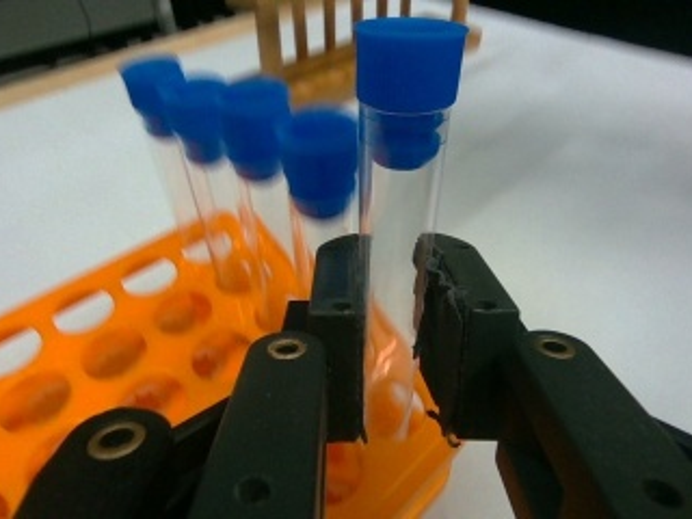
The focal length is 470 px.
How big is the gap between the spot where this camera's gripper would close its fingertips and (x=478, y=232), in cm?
15.0

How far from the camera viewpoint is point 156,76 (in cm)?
12.5

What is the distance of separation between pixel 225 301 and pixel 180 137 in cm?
5.5

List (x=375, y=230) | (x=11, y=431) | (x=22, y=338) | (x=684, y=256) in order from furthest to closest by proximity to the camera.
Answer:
(x=684, y=256) → (x=22, y=338) → (x=11, y=431) → (x=375, y=230)

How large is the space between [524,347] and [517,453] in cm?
1.7

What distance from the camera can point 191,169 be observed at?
0.414 feet

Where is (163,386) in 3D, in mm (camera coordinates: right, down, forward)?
(-51, 35, 131)

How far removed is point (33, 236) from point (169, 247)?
0.13 m

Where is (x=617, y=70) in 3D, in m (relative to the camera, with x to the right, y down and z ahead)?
(0.233, -0.163, 0.399)

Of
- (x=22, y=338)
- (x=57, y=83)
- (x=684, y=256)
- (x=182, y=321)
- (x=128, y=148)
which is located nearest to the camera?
(x=182, y=321)

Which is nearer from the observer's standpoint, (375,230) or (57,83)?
(375,230)

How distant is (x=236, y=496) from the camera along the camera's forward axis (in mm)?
48

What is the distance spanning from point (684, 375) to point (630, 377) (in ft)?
0.07

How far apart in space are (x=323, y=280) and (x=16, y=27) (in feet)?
5.90

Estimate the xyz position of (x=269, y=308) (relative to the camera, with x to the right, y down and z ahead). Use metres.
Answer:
(-0.023, 0.015, 0.144)

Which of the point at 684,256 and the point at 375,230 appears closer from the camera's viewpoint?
the point at 375,230

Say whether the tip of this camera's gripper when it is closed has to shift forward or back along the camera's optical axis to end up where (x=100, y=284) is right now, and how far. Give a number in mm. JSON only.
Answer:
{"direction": "forward", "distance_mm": 42}

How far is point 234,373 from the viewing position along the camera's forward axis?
135 mm

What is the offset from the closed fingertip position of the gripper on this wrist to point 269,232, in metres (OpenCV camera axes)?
(-0.030, -0.015, 0.012)

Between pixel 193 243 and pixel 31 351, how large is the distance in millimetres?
97

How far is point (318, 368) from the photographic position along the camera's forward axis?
68 mm

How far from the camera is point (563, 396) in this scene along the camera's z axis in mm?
61

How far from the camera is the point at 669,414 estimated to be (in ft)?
0.57

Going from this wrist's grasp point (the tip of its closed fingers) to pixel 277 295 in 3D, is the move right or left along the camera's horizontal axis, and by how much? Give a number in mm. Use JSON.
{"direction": "left", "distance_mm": 31}

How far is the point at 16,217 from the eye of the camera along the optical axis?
0.852 feet

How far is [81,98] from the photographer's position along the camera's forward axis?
365mm

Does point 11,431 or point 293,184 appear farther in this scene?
point 11,431
